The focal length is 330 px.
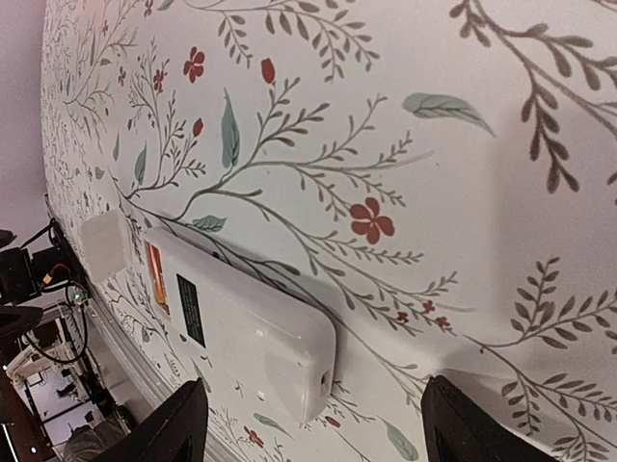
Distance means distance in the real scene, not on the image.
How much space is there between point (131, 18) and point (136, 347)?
12.68 inches

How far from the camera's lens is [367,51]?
0.269ft

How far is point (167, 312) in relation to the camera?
0.181 meters

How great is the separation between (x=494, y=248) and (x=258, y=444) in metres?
0.205

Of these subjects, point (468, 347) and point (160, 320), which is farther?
point (160, 320)

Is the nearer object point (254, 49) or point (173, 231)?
point (254, 49)

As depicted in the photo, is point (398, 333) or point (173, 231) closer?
point (398, 333)

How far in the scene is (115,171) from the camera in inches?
8.53

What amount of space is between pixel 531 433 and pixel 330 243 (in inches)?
3.82

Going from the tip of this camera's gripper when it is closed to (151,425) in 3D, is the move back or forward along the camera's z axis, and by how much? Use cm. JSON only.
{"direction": "back", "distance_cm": 2.9}

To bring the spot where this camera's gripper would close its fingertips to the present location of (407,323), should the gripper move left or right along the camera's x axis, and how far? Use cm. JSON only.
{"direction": "right", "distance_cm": 2.9}

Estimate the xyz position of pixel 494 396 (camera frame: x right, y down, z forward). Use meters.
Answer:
(0.058, 0.053, 0.084)

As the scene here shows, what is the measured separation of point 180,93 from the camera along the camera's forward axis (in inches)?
5.51

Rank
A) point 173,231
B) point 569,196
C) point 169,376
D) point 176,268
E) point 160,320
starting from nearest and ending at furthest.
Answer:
point 569,196
point 176,268
point 173,231
point 160,320
point 169,376

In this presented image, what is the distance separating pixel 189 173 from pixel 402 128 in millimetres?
107

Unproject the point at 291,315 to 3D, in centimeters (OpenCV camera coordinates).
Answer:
(-0.6, 2.9, 11.0)

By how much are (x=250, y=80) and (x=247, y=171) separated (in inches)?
1.38

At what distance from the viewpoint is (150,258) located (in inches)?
6.75

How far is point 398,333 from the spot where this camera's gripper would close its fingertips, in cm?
3.4

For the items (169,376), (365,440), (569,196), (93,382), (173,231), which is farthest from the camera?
(93,382)

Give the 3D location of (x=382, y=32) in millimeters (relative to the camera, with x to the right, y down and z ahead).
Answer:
(20, -54, 78)

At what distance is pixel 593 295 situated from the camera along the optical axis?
6.0 cm

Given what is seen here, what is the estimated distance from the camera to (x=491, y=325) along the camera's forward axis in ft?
0.265

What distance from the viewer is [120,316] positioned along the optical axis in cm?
31.9

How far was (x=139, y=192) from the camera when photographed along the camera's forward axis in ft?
0.639

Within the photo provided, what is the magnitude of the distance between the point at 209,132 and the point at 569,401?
16.6cm

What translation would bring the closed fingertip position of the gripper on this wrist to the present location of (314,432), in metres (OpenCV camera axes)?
(0.001, 0.052, 0.054)
